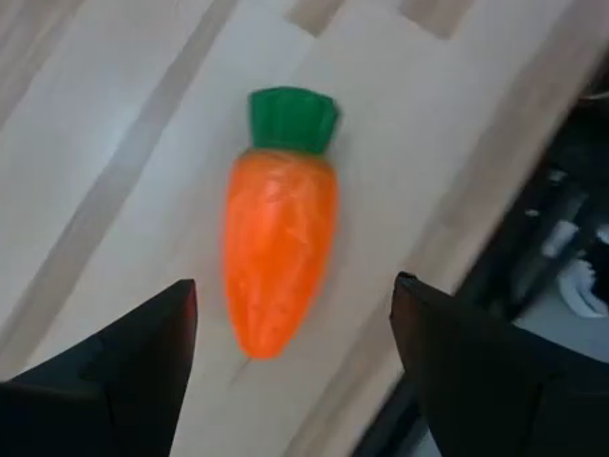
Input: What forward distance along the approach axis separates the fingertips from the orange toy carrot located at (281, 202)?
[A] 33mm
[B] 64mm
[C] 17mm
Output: A
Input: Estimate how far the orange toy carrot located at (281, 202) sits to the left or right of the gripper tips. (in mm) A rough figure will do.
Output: Left 1mm.
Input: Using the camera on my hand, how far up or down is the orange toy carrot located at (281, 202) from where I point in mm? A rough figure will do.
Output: Up 15mm.
